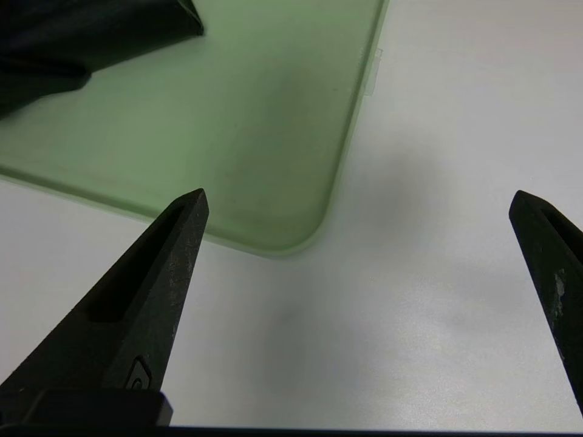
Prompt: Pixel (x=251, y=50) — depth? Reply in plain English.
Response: I'd estimate 0.257 m.

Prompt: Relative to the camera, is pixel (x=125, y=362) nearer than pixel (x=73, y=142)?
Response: Yes.

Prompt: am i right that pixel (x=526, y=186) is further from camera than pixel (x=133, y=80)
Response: No.

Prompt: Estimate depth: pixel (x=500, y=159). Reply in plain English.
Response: Approximately 0.225 m.

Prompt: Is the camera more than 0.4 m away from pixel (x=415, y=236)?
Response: No.

